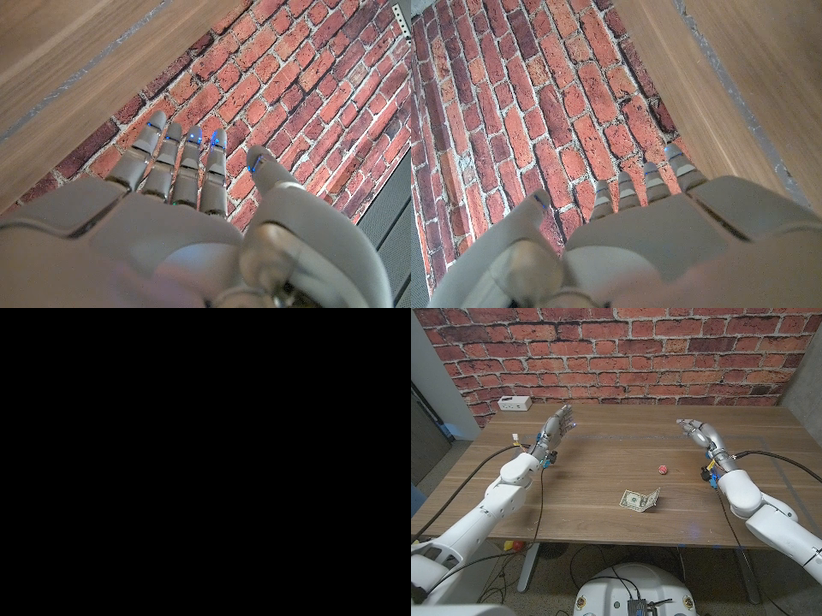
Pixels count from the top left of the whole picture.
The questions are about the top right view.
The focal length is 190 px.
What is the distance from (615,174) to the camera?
509 millimetres

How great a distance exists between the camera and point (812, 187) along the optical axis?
0.20m

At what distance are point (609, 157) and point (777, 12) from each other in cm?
40.1

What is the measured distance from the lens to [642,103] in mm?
530

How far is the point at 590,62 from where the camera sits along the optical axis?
0.57m

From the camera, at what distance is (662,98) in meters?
0.52

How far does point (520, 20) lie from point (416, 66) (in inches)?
19.84

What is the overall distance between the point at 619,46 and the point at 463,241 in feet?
2.39

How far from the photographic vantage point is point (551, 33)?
0.60m

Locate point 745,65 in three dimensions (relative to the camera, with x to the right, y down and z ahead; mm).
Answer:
(120, -77, 204)

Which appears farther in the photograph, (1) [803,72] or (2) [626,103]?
(2) [626,103]

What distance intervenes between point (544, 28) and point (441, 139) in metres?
0.51

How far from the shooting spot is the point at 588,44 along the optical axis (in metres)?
0.58

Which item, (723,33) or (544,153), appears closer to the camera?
(723,33)

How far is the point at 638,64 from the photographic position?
552mm

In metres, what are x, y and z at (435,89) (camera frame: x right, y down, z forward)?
(-0.695, -0.229, 0.647)

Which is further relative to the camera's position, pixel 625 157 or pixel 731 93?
pixel 625 157
